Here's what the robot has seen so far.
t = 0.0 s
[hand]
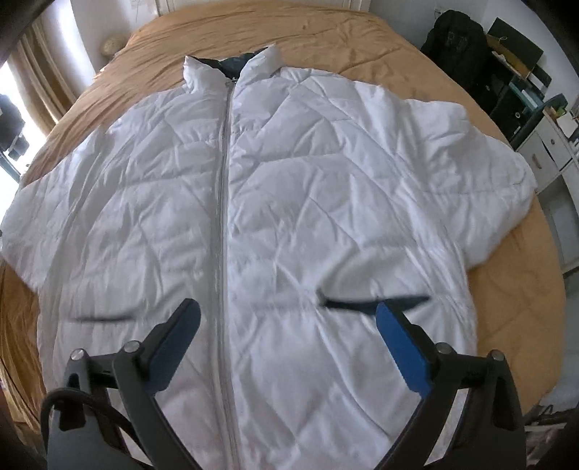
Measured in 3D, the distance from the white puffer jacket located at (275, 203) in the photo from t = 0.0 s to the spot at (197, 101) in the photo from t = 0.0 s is 10.3 inches.
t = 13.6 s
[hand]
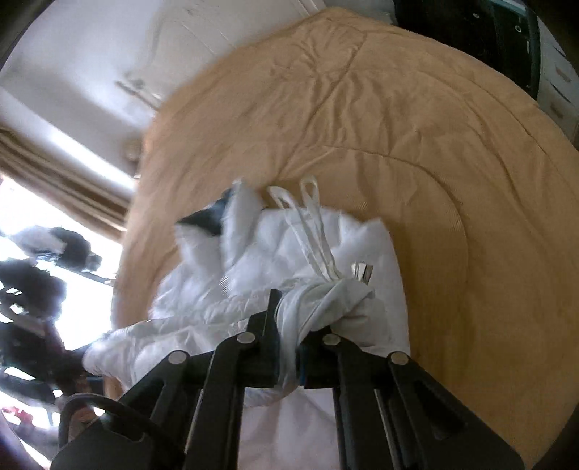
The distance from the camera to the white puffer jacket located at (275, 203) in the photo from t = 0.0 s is 9.7 inches.
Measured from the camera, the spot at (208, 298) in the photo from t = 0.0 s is 7.9 inches away.
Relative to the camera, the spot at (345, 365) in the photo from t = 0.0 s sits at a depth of 6.1 inches.
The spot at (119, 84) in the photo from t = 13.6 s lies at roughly 35.4 inches from the camera.
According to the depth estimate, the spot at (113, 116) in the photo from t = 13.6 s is 42.3 inches from the camera.
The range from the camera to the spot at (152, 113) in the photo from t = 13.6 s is 46.0 inches.
